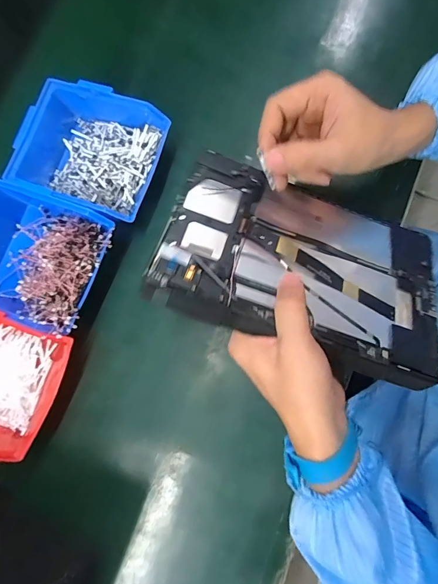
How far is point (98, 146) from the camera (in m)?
0.381
